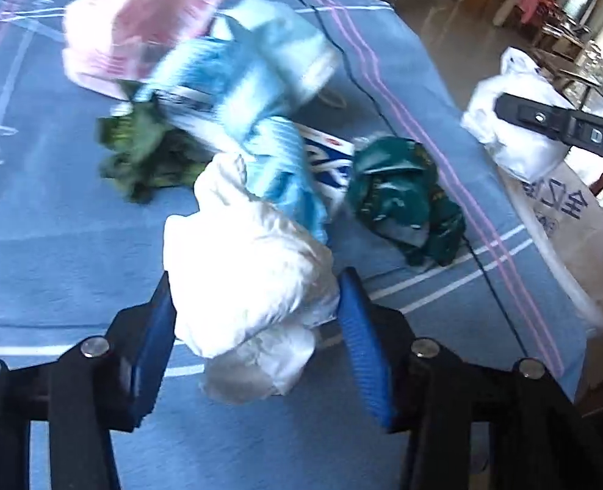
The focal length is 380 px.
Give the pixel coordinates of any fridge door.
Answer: Not visible.
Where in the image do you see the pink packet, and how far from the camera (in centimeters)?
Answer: (145, 22), 20.1 cm
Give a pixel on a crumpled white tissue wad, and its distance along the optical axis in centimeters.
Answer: (243, 273), 9.9 cm
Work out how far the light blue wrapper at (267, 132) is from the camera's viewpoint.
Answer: 16.7 cm.
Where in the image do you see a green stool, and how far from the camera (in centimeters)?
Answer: Green stool not visible.
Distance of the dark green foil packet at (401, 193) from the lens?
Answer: 16.6 cm.
